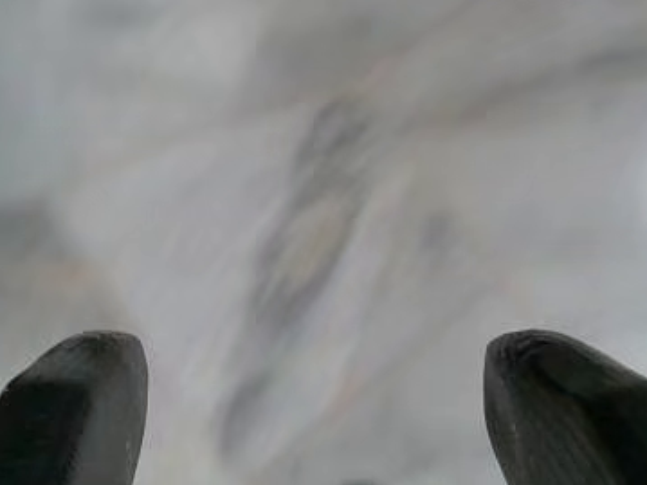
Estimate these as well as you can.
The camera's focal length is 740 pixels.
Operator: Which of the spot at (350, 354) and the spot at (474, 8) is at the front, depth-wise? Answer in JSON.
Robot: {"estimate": "spot at (350, 354)"}
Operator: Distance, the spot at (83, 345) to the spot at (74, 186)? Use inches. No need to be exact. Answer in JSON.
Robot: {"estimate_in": 29}
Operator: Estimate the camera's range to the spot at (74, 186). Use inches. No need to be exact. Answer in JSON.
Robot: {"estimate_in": 31}
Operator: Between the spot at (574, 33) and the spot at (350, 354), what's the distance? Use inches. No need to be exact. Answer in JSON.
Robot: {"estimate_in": 18}
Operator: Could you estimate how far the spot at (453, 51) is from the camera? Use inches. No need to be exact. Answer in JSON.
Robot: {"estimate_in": 33}
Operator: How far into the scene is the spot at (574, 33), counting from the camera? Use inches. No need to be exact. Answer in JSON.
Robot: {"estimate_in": 34}
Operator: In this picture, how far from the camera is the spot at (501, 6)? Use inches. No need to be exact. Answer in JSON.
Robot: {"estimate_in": 34}
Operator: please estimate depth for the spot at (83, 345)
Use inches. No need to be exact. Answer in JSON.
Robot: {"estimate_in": 3}
